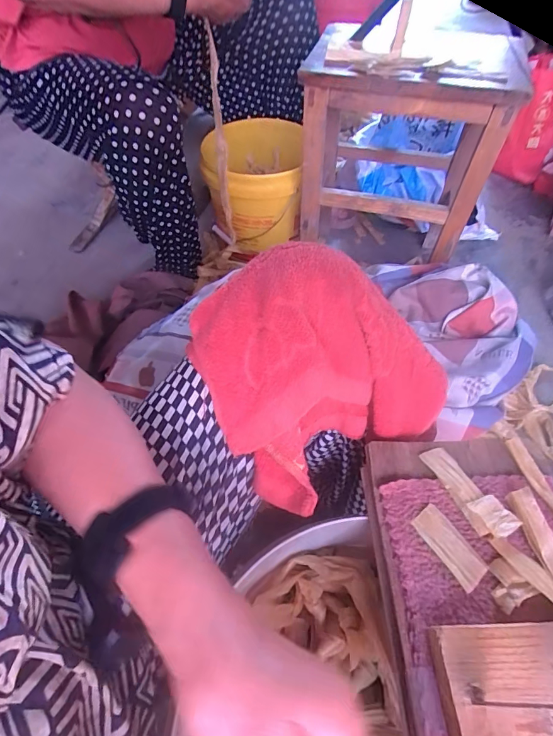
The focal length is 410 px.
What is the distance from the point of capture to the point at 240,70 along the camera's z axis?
0.849 m

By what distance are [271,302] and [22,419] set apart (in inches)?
7.12

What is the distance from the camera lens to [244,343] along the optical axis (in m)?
0.320

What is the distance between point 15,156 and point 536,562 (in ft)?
5.672

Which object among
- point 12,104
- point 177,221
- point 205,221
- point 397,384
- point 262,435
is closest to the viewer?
point 262,435

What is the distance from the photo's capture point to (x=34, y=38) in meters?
0.680

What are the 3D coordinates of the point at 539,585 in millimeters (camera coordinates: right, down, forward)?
(188, 156, 292)

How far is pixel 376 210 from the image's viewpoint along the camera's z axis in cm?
80.6

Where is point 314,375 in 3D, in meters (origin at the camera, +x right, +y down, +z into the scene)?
(0.027, 0.005, 0.289)

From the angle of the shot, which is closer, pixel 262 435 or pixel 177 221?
pixel 262 435

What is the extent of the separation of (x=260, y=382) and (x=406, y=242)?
0.918m

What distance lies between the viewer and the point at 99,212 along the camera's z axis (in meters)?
1.079

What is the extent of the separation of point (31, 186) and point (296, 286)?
1356 millimetres

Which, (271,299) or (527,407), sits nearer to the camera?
(271,299)

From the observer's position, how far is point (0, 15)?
24.77 inches

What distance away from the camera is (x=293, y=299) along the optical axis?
1.017ft

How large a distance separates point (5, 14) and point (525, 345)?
3.120ft

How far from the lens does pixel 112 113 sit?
0.532 meters

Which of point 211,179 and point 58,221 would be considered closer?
point 211,179

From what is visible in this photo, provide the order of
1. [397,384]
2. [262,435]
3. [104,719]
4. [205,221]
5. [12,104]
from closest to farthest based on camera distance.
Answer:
[104,719] < [262,435] < [397,384] < [12,104] < [205,221]

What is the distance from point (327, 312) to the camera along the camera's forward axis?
318 mm

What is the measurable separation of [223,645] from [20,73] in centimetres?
88.8

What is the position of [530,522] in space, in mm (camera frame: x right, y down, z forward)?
(199, 121, 320)
